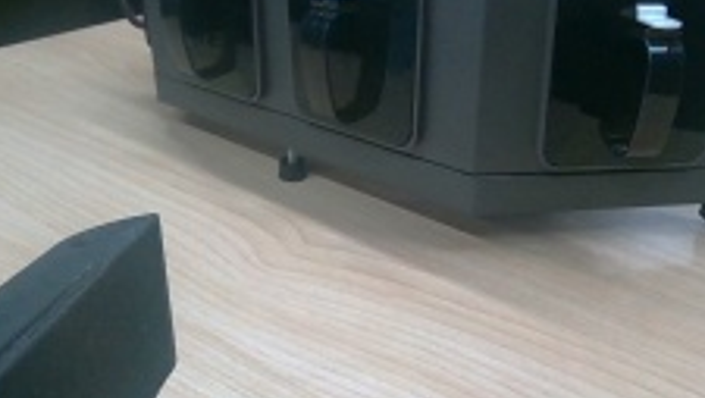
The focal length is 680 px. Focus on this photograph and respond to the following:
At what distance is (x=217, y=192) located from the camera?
1.280 feet

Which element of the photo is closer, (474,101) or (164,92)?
(474,101)

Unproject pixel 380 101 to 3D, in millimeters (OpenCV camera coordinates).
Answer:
(14, -45, 314)

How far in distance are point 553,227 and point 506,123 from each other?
3.13 inches

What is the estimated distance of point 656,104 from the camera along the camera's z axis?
0.257m

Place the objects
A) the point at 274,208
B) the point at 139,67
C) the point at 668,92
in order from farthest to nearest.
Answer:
the point at 139,67
the point at 274,208
the point at 668,92

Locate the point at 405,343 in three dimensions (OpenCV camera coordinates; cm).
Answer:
(2.1, 5.7, 26.8)

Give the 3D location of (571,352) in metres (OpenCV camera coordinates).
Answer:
(0.084, 0.059, 0.254)

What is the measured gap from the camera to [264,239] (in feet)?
1.132

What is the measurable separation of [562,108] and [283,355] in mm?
153

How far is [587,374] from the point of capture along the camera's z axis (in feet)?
0.798

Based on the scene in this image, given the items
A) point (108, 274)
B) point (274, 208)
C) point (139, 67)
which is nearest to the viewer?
point (108, 274)

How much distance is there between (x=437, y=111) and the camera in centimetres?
29.8

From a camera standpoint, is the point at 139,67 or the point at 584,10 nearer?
the point at 584,10

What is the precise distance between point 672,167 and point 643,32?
0.254 feet

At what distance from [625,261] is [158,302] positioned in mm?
261

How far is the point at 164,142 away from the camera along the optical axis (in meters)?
0.454

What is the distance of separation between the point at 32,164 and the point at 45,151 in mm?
18

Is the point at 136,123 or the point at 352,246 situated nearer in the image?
the point at 352,246

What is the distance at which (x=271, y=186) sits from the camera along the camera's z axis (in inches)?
15.54

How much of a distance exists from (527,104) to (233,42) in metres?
0.170

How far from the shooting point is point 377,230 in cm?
34.5

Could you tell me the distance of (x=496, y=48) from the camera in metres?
0.270
